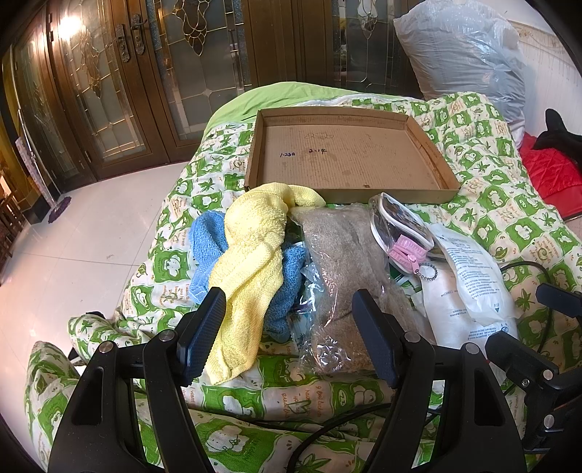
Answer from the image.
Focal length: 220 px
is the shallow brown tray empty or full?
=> The tray is empty.
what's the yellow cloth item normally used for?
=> It looks like a towel, which is used for drying things.
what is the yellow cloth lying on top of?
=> a blue cloth
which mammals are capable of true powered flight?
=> bats
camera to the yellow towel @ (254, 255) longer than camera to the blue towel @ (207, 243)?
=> No.
